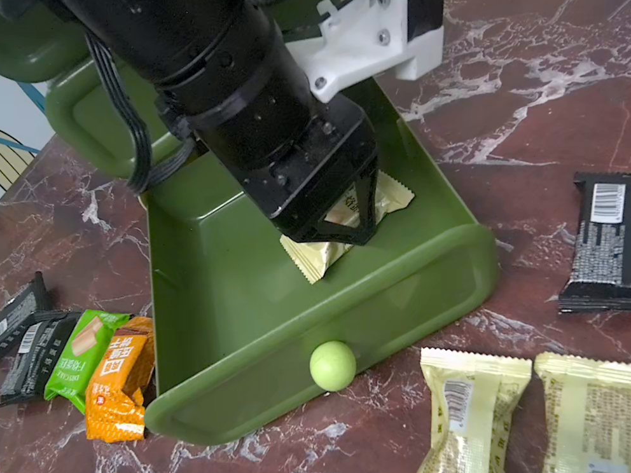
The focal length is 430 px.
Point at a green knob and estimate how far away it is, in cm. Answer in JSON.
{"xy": [332, 365], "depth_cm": 21.6}
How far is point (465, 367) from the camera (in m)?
0.22
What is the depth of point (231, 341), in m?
0.30
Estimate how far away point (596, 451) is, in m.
0.17
